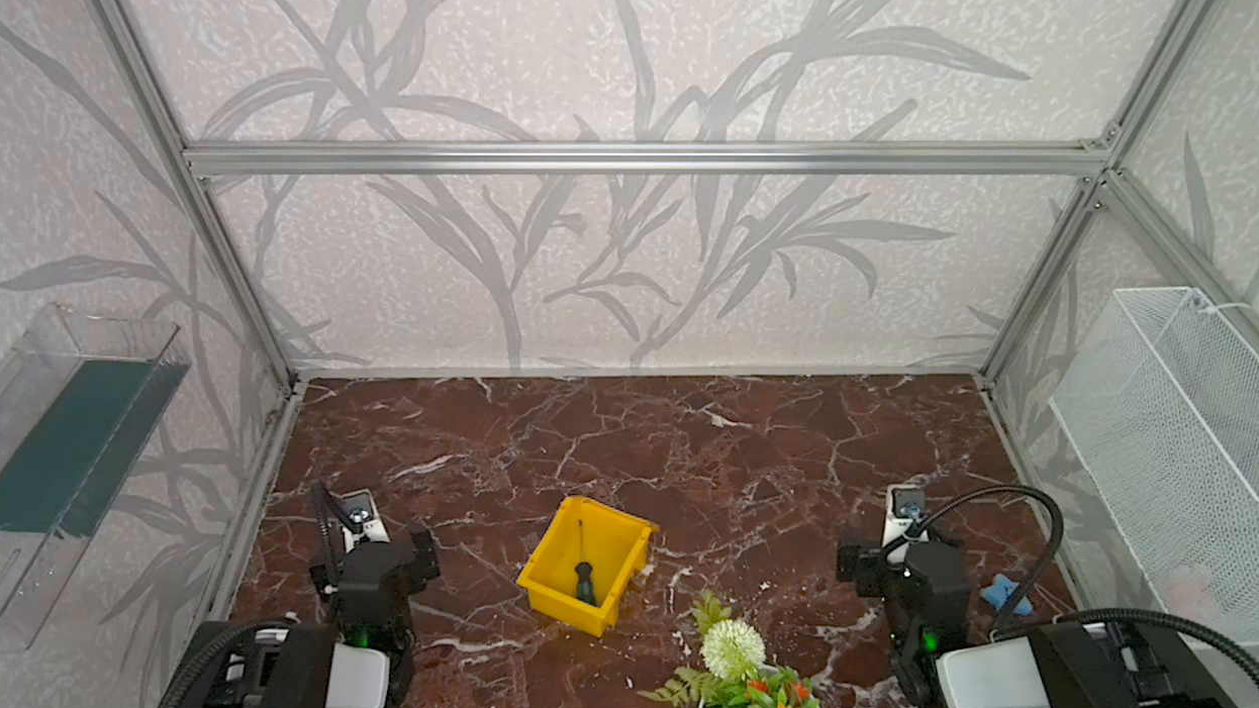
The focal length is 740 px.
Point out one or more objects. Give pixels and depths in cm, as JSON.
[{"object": "yellow plastic bin", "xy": [574, 581], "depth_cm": 98.2}, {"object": "green handled screwdriver", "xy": [586, 588], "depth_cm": 96.0}]
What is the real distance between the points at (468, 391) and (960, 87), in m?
0.814
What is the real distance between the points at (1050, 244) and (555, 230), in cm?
71.6
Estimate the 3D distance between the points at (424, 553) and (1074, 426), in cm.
80.0
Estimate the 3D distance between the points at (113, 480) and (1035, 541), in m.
1.117
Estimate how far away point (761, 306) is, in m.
1.189
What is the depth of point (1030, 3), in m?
0.850
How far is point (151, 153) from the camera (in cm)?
92.6
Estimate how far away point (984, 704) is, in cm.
64.9
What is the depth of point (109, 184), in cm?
85.7
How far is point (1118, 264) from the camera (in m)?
0.988
